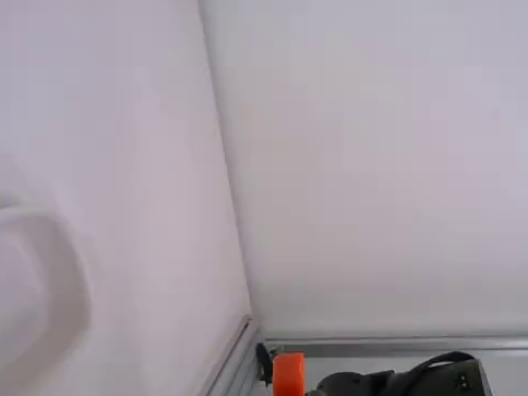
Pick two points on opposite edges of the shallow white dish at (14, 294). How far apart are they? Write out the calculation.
True size ≈ 14.8 cm
Edges: (15, 207), (15, 390)
Size in the image = 390 - 207 = 183 px
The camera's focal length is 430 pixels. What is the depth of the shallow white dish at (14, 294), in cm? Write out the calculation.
Depth = focal length × true size / size in the image = 430 × 14.8 / 183 = 34.8 cm
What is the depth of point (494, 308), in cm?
96.0
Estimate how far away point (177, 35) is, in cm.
72.8
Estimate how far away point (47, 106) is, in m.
0.429
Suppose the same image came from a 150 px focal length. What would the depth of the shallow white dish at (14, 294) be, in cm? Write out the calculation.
Depth = focal length × true size / size in the image = 150 × 14.8 / 183 = 12.1 cm
